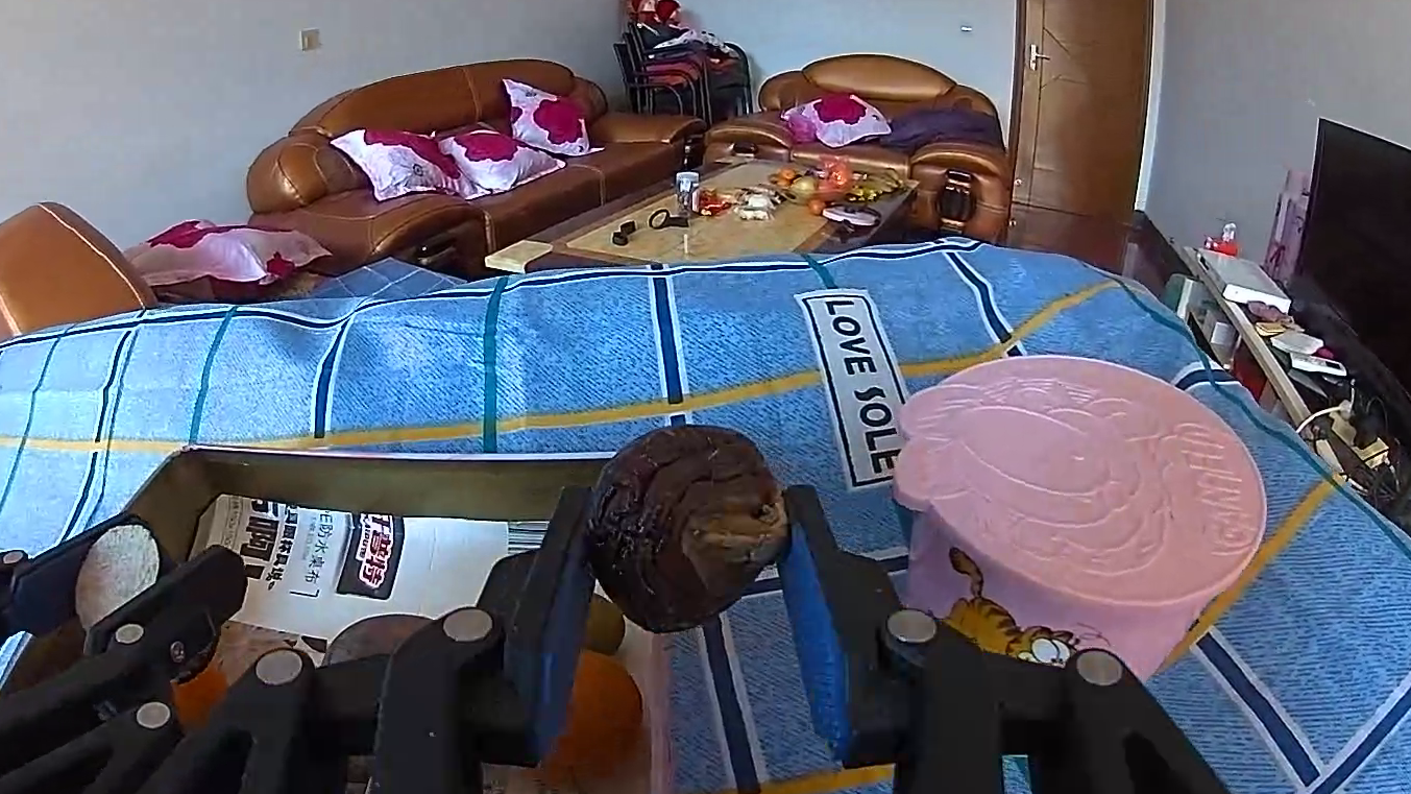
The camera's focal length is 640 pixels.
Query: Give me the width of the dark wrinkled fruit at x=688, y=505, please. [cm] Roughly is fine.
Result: around 4 centimetres
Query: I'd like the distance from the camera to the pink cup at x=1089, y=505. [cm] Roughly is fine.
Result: around 12 centimetres
